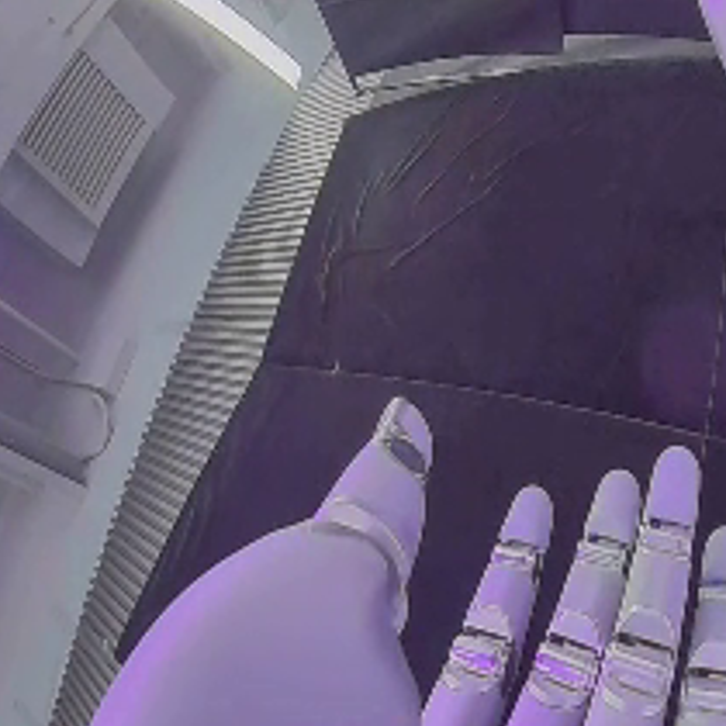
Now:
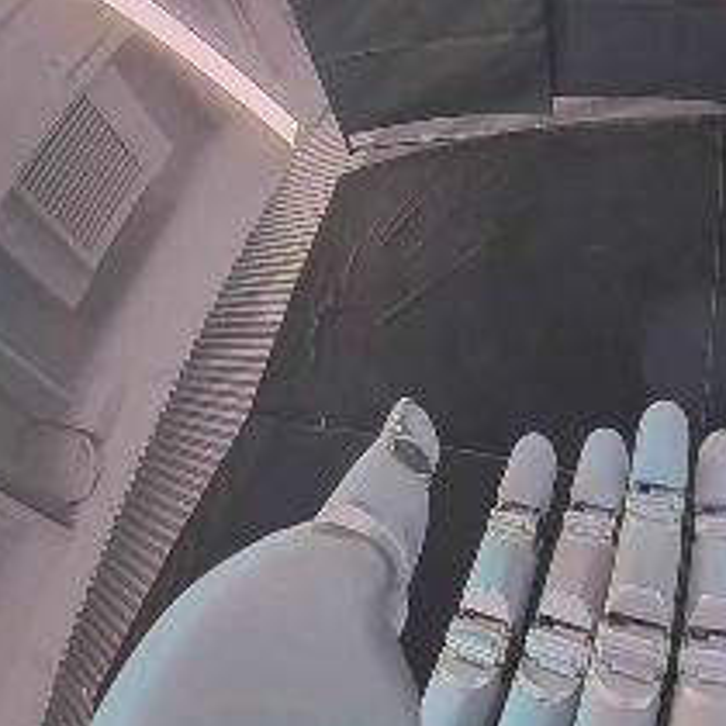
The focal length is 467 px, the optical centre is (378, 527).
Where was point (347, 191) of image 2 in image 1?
[355, 134]
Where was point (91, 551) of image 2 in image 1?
[106, 505]
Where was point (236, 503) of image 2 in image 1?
[250, 449]
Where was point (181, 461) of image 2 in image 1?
[194, 412]
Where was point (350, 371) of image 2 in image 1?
[363, 313]
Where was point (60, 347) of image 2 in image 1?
[67, 305]
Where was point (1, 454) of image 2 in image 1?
[13, 416]
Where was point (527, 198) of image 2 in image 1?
[538, 138]
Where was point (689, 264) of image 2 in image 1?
[702, 205]
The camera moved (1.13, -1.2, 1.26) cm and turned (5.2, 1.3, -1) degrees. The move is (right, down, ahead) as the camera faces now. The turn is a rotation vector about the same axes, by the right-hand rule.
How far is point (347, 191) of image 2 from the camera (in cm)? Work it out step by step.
Match in image 1: (355, 134)
Lens distortion: too large to triangulate
Depth ≈ 141.8 cm
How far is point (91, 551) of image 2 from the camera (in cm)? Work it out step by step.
Match in image 1: (106, 505)
Lens distortion: too large to triangulate
Depth ≈ 144.5 cm
